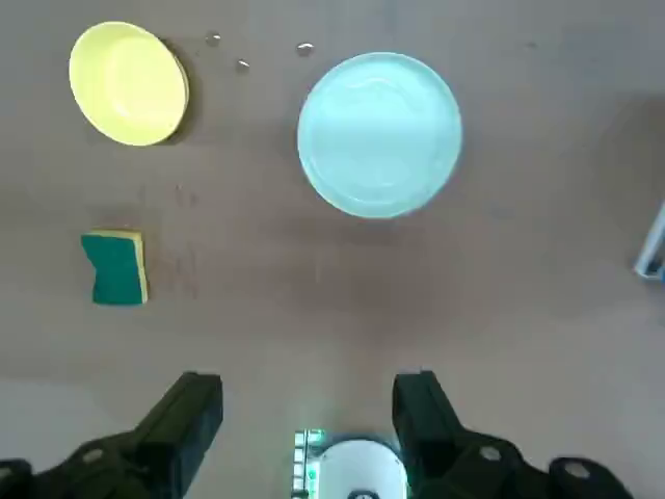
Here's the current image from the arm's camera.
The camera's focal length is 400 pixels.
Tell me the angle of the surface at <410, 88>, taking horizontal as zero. 8°
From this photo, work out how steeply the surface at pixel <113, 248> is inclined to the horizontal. 2°
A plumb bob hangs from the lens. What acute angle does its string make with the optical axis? 25°
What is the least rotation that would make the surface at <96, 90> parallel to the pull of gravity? 17°
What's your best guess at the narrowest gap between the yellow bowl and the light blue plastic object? 11.8 cm
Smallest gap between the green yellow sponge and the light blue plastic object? 22.9 cm
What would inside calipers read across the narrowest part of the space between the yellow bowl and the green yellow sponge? 12.0 cm
